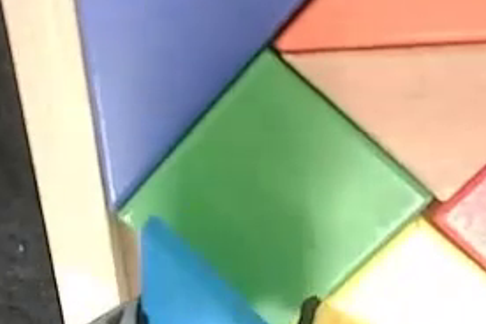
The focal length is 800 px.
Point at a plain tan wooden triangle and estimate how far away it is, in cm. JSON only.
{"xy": [462, 103], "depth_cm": 12.6}
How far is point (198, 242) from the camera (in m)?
0.137
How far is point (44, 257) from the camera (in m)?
0.143
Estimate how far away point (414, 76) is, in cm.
12.4
